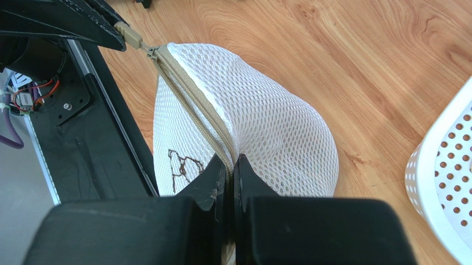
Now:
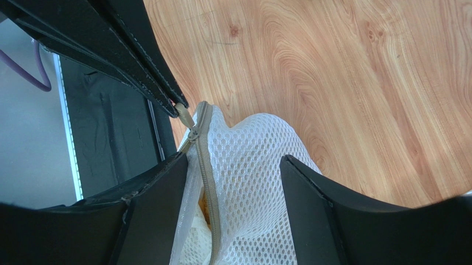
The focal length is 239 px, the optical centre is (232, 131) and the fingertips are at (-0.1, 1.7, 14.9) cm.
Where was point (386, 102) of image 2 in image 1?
[338, 65]
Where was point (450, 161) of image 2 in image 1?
[414, 99]
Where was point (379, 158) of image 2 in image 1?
[350, 117]
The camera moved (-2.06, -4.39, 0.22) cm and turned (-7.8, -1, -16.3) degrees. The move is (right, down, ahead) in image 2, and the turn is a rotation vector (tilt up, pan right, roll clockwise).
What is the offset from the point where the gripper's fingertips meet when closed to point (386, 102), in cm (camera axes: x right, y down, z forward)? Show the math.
Match in image 1: (338, 65)
Lens distortion: small
With the camera's turn undone = (338, 65) rotated by (7.8, 1, 16.3) degrees = (367, 64)
Disparity in y = 64 - 102 = -38 px
Pixels from centre = 64 - 131 = -67 px
Depth = (focal length · move down - pixels from centre · move ahead) / disparity = (239 · (-4.39) - (-67) · 0.22) / (-38) = (-1049.21 - (-14.74)) / (-38) = -1034.47 / (-38) = 27.2 cm
Right of the camera ≈ 17.7 cm
Down from the camera ≈ -3.5 cm
Offset = (right, down, depth) - fingertips = (17.7, -3.5, 27.2) - (-0.1, 1.7, 14.9) = (17.8, -5.2, 12.3) cm
Would the fingertips close on that exact spot? no
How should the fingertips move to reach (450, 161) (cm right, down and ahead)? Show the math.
Match in image 1: (414, 99)
Lens distortion: small
With the camera's turn undone = (414, 99) rotated by (7.8, 1, 16.3) degrees = (429, 120)
Disparity in y = 120 - 161 = -41 px
Pixels from centre = 120 - 131 = -11 px
Depth = (focal length · move down - pixels from centre · move ahead) / disparity = (239 · (-4.39) - (-11) · 0.22) / (-41) = (-1049.21 - (-2.42)) / (-41) = -1046.79 / (-41) = 25.5 cm
Right of the camera ≈ 23.6 cm
Down from the camera ≈ 3.3 cm
Offset = (right, down, depth) - fingertips = (23.6, 3.3, 25.5) - (-0.1, 1.7, 14.9) = (23.7, 1.6, 10.6) cm
Would the fingertips close on that exact spot? no
